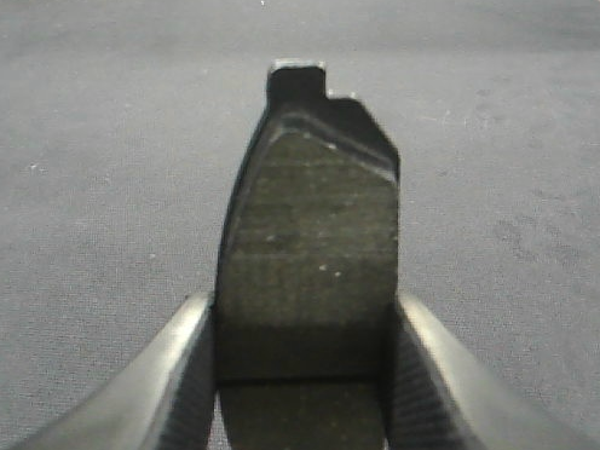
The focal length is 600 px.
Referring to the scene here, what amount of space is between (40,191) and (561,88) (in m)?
0.513

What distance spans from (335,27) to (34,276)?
0.481 meters

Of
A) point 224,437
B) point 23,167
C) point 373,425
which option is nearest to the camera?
point 373,425

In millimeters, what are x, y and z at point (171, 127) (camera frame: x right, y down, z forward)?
(-128, -97, 586)

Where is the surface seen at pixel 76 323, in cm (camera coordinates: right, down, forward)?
(-15.1, 6.7, 41.1)

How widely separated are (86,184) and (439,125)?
330mm

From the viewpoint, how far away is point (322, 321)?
10.3cm

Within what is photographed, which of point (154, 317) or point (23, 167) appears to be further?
point (23, 167)

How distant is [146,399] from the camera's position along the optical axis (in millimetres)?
85

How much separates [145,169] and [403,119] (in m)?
0.250

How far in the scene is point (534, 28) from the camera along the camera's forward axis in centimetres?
71.0

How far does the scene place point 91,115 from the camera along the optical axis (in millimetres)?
610

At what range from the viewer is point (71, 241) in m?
0.471

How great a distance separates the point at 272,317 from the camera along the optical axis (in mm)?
104

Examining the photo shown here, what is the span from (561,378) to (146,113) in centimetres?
44.9

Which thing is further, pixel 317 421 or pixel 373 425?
pixel 373 425

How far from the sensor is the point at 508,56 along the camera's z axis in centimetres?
66.3

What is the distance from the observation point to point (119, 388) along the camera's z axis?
0.289ft

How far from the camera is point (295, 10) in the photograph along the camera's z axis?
0.787 meters

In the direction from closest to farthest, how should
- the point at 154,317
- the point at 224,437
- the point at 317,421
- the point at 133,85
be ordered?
the point at 317,421 → the point at 224,437 → the point at 154,317 → the point at 133,85

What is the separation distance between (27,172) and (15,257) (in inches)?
4.41

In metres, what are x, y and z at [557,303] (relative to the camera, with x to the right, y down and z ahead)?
(0.171, 0.052, 0.403)

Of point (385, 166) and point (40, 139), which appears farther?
point (40, 139)
